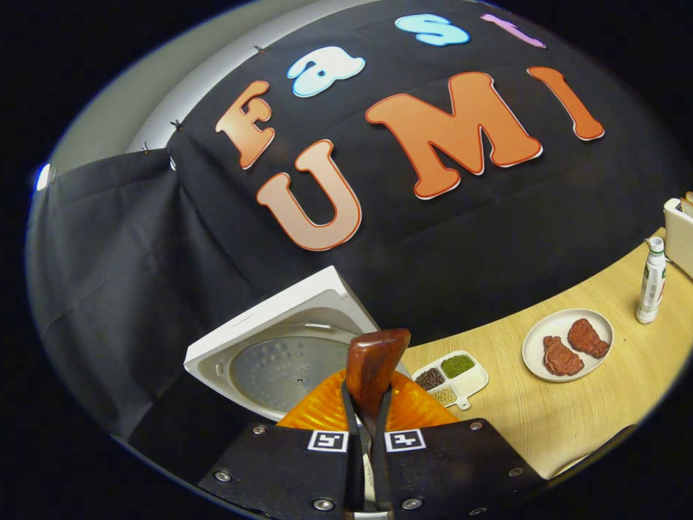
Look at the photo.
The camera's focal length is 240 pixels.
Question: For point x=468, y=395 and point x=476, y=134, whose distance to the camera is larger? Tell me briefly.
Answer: Point x=476, y=134 is the more distant one.

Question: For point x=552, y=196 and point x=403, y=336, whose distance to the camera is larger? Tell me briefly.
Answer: Point x=552, y=196 is the more distant one.

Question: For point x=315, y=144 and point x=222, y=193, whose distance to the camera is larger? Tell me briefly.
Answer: Point x=222, y=193 is the more distant one.

